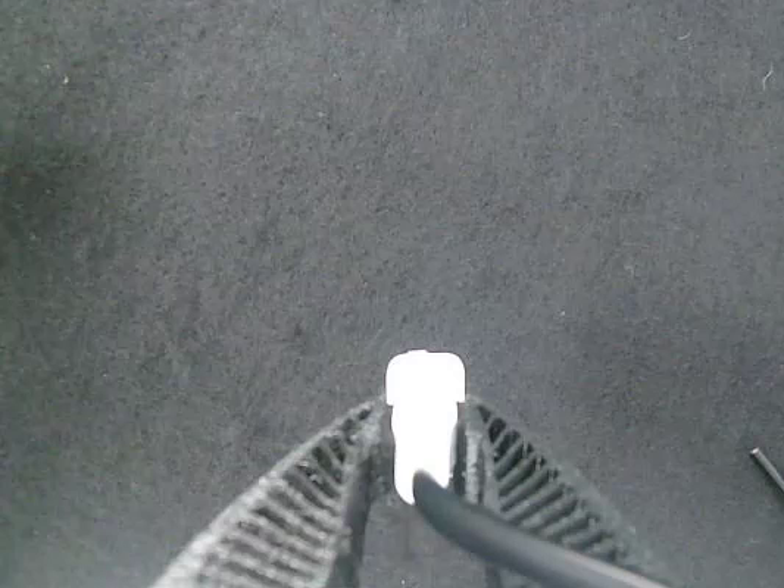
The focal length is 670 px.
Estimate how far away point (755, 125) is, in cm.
22.3
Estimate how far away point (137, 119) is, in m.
0.210
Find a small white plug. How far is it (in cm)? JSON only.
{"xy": [425, 379], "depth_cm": 12.7}
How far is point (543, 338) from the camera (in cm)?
21.8
